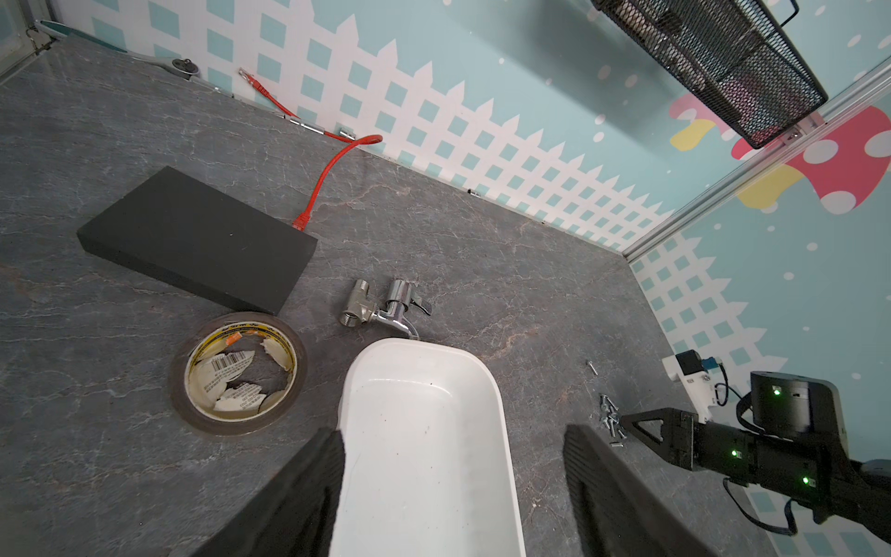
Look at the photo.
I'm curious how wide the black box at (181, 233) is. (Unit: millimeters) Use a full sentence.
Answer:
To grasp the black box at (181, 233), the gripper must open about 103 millimeters.
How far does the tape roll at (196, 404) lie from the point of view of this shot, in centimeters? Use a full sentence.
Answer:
From the viewpoint of this photo, the tape roll at (196, 404) is 23.6 centimeters away.
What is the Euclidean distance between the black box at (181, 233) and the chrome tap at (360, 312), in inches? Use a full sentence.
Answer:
The chrome tap at (360, 312) lies at a distance from the black box at (181, 233) of about 7.0 inches.
